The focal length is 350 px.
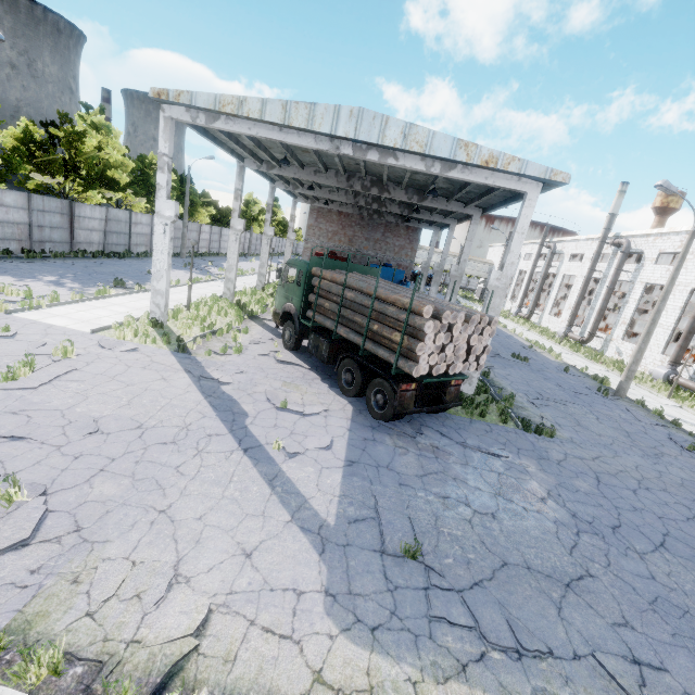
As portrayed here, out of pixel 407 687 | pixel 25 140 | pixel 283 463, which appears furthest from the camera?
pixel 25 140

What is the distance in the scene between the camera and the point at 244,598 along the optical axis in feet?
14.7

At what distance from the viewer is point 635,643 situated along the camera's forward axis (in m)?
5.02

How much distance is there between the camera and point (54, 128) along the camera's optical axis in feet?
81.0

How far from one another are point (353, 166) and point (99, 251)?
2208 centimetres

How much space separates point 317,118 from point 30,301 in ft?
40.0

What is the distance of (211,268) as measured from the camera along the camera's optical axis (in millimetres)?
33250

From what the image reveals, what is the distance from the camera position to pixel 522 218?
39.9 feet

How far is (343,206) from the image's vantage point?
31.3m

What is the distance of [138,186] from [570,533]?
1671 inches

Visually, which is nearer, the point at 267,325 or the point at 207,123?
the point at 207,123

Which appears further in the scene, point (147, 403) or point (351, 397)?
point (351, 397)

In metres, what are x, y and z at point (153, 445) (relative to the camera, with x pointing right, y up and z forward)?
(-3.90, -1.98, 6.98)

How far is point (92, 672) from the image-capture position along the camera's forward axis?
349cm

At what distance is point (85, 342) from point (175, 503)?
817cm

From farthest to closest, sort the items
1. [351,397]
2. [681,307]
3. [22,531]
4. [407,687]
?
1. [681,307]
2. [351,397]
3. [22,531]
4. [407,687]

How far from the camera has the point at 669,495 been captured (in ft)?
30.8

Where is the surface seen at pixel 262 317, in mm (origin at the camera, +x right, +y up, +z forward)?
(-4638, 1625, 18906)

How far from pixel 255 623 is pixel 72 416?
5958 mm

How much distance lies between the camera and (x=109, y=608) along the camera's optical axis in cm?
406

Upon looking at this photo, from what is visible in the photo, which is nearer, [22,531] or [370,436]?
[22,531]

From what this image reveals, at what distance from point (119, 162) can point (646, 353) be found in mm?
46998

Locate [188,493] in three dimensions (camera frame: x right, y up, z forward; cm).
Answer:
(-274, -251, 598)
